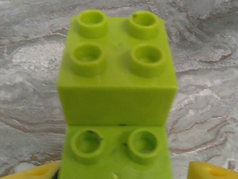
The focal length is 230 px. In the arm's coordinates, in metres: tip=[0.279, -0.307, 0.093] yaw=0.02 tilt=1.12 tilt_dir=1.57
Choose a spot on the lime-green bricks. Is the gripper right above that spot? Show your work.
Lime-green bricks: at (117, 72)
Spot straight below the gripper: (127, 174)
Error right in the picture ~ -0.005 m
Error up in the picture ~ 0.011 m
Picture right, in the arm's axes = (cos(yaw), sin(yaw)) = (cos(0.02), sin(0.02)) = (1.000, 0.020)
Picture up, in the arm's axes = (-sin(yaw), cos(yaw)) = (-0.020, 1.000)
Move = error right * picture right + error up * picture up = -0.005 * (1.000, 0.020) + 0.011 * (-0.020, 1.000) = (-0.005, 0.011) m
New position = tip + move = (0.279, -0.307) + (-0.005, 0.011) = (0.274, -0.296) m
Distance to move = sqrt((-0.005)**2 + 0.011**2) = 0.012 m
Lined up (within 0.02 m)? 0.012 < 0.02, so yes
